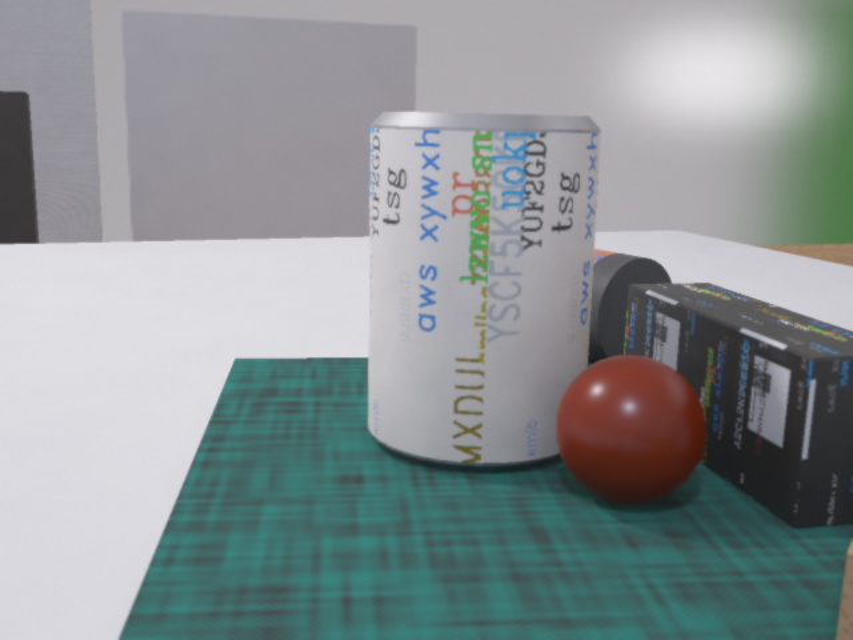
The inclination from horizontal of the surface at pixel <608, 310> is 90°.
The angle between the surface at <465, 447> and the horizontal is 90°.
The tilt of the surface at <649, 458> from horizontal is 89°.
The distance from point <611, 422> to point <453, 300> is 6 cm.
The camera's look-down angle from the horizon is 12°.
